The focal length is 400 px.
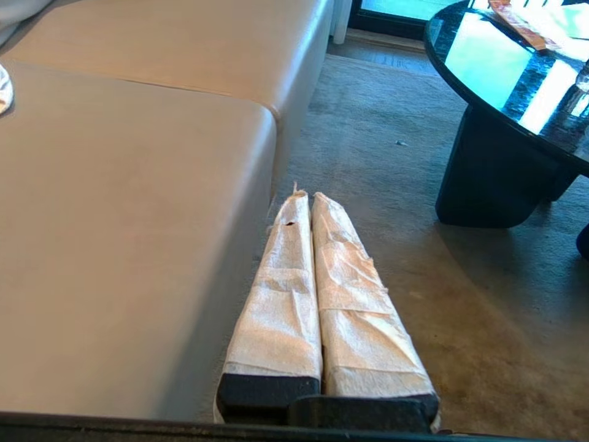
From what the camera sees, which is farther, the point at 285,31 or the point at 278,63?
the point at 285,31

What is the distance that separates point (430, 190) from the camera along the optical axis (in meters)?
1.220

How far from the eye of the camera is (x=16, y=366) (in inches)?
11.38

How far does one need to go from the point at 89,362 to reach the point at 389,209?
95.0cm

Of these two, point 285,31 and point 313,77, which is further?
point 313,77

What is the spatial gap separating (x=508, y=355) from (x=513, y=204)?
0.400 m

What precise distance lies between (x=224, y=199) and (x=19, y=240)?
0.690 ft

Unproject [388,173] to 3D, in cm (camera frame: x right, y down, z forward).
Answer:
(28.8, -14.6, 125.5)

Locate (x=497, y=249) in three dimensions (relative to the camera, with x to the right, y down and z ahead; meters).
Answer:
(0.533, 0.076, 1.080)

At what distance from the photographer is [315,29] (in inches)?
35.36

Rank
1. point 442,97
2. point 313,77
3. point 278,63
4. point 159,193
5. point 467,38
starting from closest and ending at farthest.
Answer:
point 159,193
point 278,63
point 467,38
point 313,77
point 442,97

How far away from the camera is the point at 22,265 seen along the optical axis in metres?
0.353

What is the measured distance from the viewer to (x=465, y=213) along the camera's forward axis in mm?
1087

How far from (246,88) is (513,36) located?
663 millimetres

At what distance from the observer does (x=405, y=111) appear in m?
1.531

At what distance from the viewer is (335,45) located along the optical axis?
74.58 inches

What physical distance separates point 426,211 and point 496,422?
1.845ft

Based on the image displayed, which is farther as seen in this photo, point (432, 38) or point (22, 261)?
point (432, 38)

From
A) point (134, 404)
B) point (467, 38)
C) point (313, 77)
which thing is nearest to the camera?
point (134, 404)

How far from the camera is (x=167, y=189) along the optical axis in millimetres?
450

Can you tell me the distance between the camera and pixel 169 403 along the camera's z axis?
31.8 centimetres

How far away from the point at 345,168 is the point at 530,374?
0.710 m

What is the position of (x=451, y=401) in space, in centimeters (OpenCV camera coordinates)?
(30.1, 35.0, 77.9)
